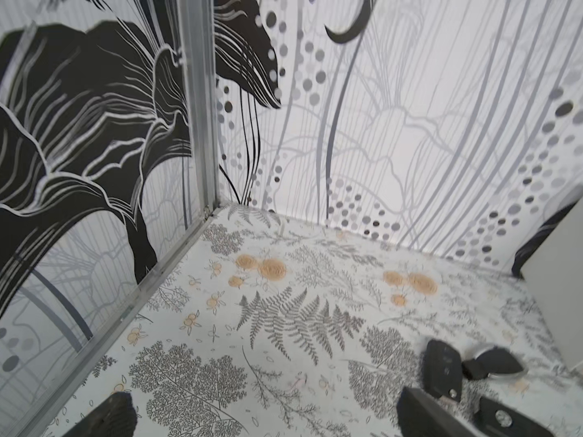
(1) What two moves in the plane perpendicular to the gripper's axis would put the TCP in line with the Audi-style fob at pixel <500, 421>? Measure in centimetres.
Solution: 22.6 centimetres right and 16.8 centimetres down
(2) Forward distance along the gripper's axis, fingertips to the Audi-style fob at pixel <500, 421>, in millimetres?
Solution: 99 millimetres
